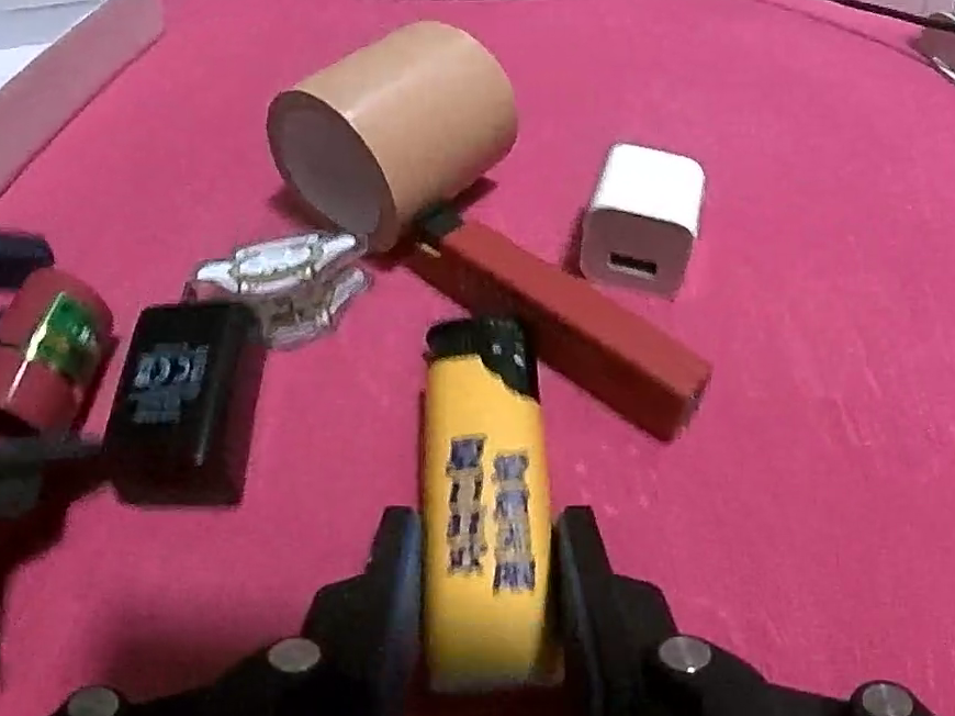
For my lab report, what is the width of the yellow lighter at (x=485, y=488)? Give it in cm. 2.4 cm
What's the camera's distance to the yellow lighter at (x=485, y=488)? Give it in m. 0.121 m
